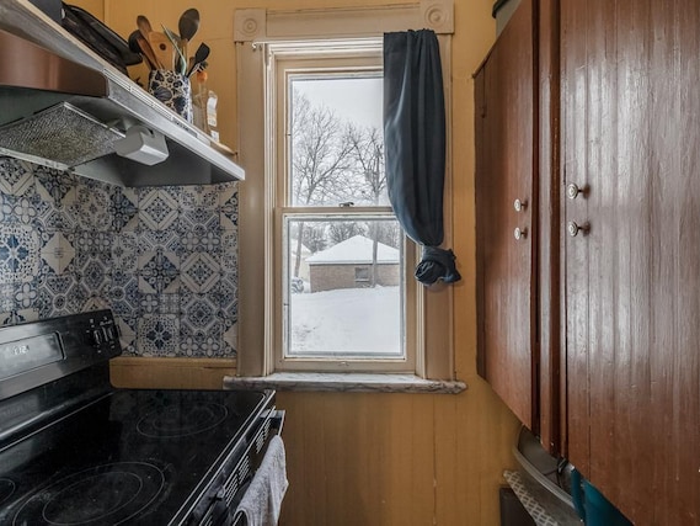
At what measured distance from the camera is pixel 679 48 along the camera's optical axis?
55 centimetres

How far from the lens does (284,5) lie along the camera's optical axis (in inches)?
57.8

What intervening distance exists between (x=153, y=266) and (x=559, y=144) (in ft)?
4.56

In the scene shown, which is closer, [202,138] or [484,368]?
[202,138]

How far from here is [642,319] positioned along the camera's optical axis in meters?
0.62

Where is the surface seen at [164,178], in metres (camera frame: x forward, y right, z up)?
(1.35, -0.65, 0.30)

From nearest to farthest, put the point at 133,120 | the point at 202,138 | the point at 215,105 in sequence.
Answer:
the point at 133,120 → the point at 202,138 → the point at 215,105

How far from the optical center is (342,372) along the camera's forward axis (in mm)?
1544

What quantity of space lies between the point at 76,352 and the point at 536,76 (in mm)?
1453

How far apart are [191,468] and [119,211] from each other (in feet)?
3.55

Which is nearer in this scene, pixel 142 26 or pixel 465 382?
pixel 142 26

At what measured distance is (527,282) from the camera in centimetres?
103

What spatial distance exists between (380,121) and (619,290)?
114 centimetres

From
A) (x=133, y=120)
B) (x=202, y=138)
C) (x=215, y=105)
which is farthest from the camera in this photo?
(x=215, y=105)

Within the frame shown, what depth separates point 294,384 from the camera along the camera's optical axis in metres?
1.44

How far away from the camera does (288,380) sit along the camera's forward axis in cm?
145

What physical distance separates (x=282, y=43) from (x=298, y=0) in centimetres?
17

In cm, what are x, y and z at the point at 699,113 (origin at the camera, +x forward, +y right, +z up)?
(52, 45, 19)

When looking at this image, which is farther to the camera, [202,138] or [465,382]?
[465,382]

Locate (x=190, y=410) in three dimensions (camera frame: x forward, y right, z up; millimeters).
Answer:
(1123, -467, -429)

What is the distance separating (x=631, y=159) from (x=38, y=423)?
1432 mm

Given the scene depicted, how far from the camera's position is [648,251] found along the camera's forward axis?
611 millimetres

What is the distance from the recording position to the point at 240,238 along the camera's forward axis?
1475mm
